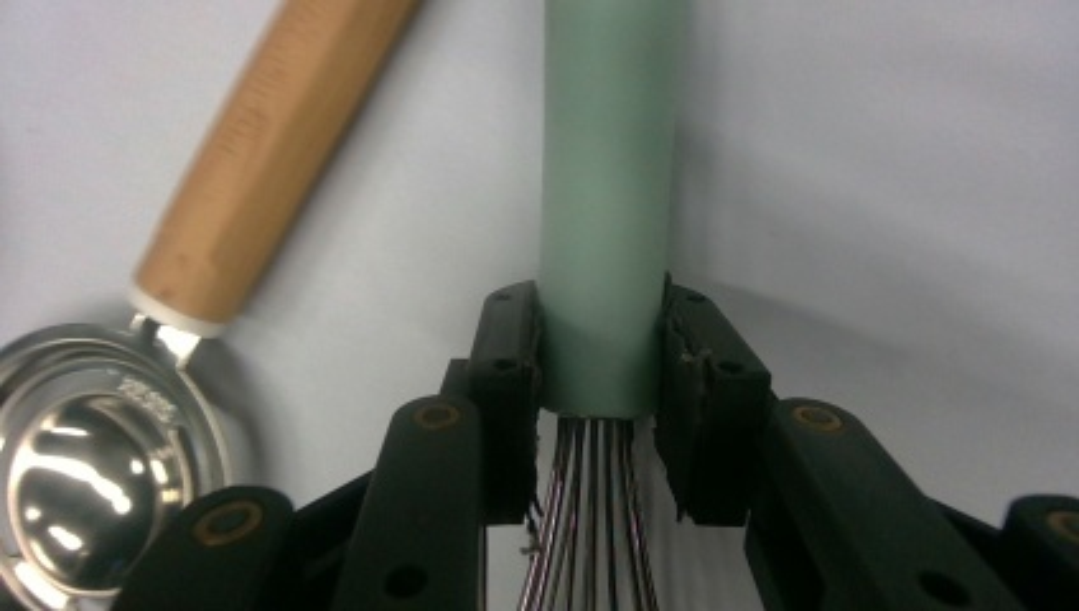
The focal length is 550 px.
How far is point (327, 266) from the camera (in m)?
0.121
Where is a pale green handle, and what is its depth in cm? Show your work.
Position in the image: (612, 36)
Opposite edges: (544, 206), (666, 209)
Span in the image = sqrt((666 - 544)**2 + (209 - 206)**2) = 122 px
Actual span ~ 1.9 cm
Depth = focal length * actual span / span in the image = 550 * 1.9 / 122 = 8.6 cm
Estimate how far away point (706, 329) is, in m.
0.084
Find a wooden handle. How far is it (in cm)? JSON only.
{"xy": [304, 82], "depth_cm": 10.4}
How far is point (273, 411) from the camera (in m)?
0.123
